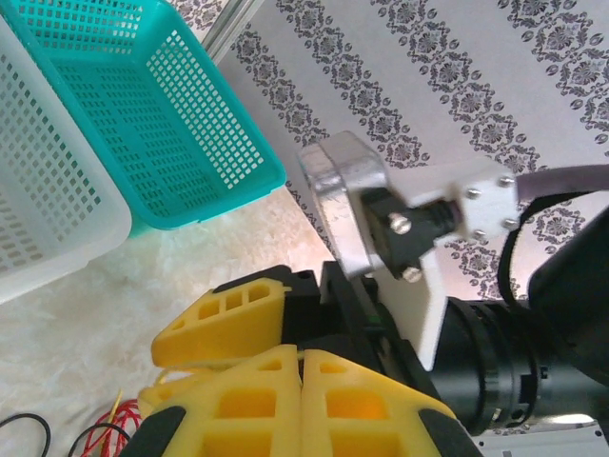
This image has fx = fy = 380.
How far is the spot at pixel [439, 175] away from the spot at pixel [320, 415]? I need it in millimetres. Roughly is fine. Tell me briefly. That's roughly 80 mm.
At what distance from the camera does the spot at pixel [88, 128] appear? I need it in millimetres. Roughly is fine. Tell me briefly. Close to 367 mm.
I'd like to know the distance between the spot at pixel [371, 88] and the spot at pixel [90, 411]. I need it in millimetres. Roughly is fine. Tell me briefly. Estimated: 620 mm.
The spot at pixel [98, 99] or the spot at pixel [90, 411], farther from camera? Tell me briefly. The spot at pixel [98, 99] sits farther back.
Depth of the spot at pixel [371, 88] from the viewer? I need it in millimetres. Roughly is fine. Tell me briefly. Roughly 663 mm from the viewpoint.
